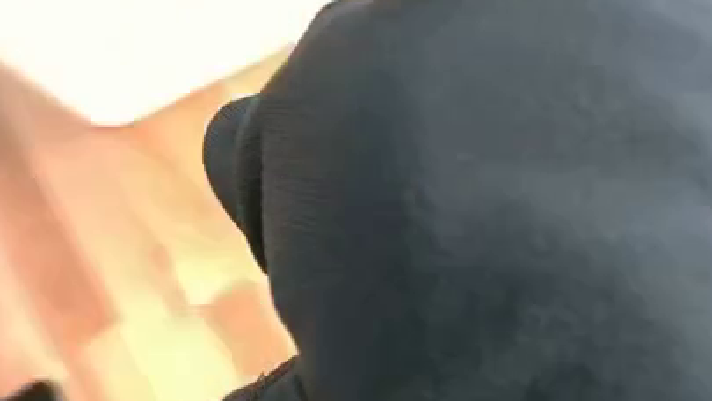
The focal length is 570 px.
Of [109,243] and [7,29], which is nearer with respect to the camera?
[7,29]

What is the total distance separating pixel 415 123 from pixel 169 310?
0.339 m

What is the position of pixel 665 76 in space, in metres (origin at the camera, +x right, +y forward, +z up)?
(0.035, 0.061, 0.014)

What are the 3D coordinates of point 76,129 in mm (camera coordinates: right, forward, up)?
(-188, 407, 48)

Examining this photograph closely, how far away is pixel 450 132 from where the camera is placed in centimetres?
6.0

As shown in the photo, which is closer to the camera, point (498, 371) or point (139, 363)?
point (498, 371)

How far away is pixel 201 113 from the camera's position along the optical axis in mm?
407

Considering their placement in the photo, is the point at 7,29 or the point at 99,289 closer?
the point at 7,29

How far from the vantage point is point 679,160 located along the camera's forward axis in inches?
2.28

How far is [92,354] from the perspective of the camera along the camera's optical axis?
14.20 inches

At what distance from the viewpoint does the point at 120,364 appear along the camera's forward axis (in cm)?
35.8

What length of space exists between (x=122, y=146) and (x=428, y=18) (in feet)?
1.231

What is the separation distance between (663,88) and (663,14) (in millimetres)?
10

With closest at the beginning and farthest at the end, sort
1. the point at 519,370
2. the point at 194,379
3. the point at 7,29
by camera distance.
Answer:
the point at 519,370 → the point at 7,29 → the point at 194,379

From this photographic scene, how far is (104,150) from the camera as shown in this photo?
15.79 inches

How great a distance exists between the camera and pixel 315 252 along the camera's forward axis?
0.065 metres

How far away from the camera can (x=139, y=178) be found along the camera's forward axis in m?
0.394

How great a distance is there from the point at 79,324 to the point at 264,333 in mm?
113

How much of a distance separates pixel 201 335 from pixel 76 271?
0.090m

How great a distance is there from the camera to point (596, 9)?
0.208ft

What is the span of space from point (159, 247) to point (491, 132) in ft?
1.153

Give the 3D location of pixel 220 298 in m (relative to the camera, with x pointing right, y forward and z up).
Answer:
(-0.084, 0.369, -0.062)

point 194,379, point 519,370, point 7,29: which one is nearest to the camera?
point 519,370
